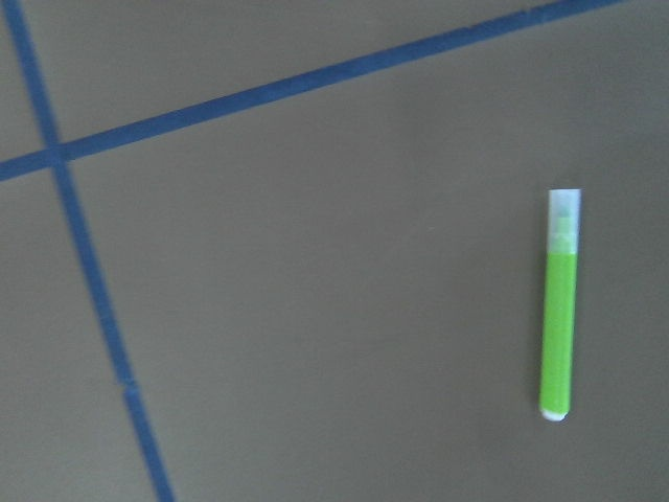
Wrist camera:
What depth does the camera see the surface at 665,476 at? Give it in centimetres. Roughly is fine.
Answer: 30cm
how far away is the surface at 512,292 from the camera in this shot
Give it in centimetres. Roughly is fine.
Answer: 28cm
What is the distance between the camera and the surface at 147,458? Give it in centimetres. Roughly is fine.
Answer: 29cm
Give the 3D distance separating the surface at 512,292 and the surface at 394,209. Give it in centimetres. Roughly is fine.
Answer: 8cm
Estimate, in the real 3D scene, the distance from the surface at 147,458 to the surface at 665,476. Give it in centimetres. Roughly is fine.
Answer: 32cm
